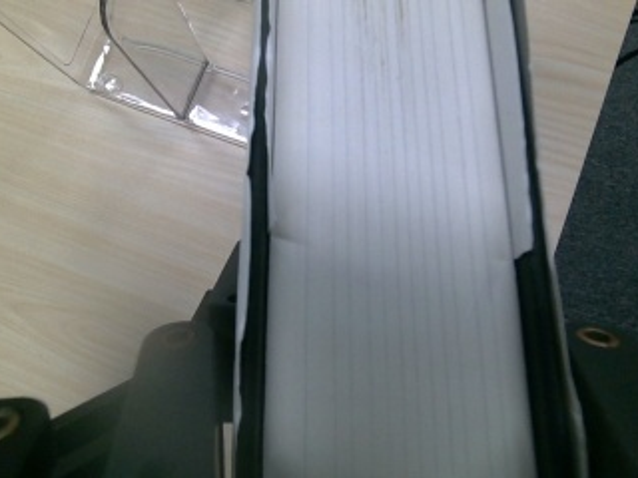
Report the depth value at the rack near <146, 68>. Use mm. Approx. 306 millimetres
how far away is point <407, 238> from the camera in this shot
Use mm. Approx. 72 millimetres
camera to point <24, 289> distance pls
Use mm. Approx. 298 millimetres
